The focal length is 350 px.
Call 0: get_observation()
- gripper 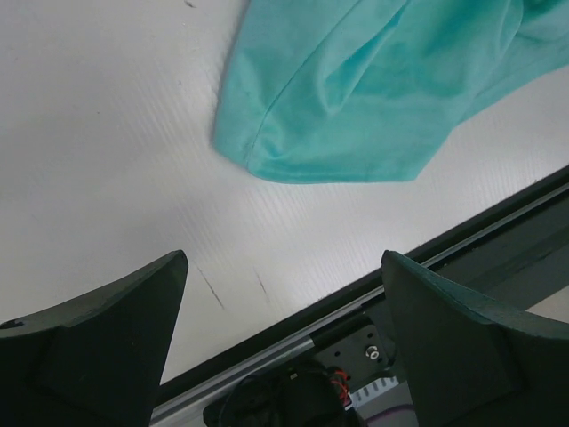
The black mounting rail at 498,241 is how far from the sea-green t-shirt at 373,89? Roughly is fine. 24 cm.
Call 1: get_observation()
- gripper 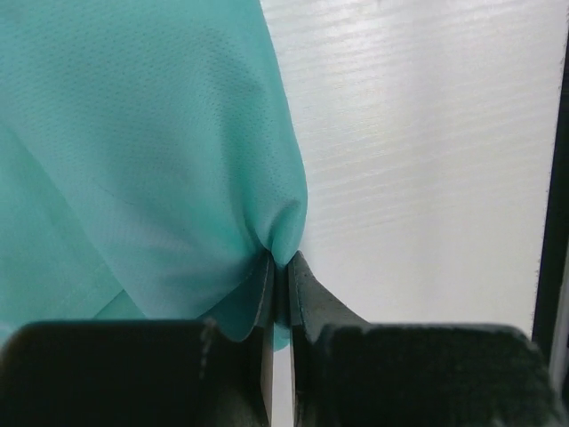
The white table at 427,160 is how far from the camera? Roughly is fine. 17 cm.
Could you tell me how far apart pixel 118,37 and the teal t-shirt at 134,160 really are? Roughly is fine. 5 cm.
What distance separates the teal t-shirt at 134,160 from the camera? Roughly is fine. 14 cm.
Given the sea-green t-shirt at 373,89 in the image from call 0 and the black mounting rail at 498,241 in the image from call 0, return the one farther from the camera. The black mounting rail.
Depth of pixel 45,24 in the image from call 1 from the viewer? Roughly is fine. 12 cm.
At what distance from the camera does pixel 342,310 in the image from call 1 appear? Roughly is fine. 9 cm.
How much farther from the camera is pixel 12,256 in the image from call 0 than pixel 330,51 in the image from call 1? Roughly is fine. 11 cm.
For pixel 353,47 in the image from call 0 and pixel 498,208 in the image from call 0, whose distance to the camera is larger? Pixel 498,208 in the image from call 0.
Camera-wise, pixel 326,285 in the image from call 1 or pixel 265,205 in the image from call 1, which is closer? Pixel 265,205 in the image from call 1.
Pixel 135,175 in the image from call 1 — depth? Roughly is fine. 14 cm.
